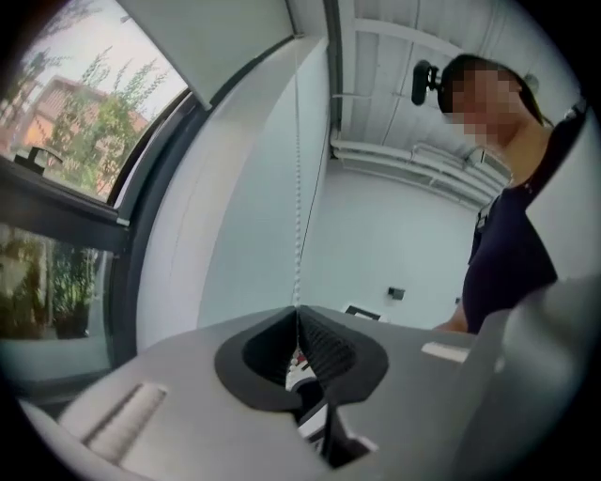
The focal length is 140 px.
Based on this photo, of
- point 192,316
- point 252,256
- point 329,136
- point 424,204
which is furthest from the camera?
point 424,204

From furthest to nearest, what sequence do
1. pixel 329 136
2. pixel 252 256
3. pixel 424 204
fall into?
pixel 424 204 > pixel 329 136 > pixel 252 256

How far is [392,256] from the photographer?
5.200 feet

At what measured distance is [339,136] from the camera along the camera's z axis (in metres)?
1.505

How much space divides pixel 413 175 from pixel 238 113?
8.152 feet

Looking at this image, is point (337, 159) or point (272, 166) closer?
point (272, 166)

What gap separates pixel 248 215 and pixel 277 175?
15.7cm

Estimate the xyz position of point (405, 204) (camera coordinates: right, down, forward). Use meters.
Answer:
(1.528, -0.476, 1.700)

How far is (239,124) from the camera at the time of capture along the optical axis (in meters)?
0.257

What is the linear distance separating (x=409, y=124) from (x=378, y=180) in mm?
866

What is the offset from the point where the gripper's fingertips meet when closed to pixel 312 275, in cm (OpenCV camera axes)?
(16.7, 39.6, 152.9)

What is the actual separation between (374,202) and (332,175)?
69.4cm

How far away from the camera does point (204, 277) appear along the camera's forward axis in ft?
0.640

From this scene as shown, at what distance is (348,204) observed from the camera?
178.5 cm

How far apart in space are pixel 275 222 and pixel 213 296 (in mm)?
256

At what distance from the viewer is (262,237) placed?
346mm

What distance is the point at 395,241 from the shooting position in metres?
1.617

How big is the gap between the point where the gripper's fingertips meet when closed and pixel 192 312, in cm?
21.2

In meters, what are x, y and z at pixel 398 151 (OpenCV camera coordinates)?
(1.249, -1.065, 1.370)

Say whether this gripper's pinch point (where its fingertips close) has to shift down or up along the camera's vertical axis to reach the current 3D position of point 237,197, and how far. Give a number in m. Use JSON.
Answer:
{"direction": "up", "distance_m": 0.122}

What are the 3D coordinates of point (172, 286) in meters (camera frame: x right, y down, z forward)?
(-0.235, 0.091, 0.208)

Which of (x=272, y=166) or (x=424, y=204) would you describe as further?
(x=424, y=204)

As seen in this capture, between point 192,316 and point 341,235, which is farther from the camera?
point 341,235

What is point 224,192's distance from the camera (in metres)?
0.220

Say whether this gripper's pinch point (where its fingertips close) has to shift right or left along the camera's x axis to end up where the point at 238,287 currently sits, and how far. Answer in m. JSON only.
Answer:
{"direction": "left", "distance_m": 0.132}

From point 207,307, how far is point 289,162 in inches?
17.19

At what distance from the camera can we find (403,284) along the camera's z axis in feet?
4.881
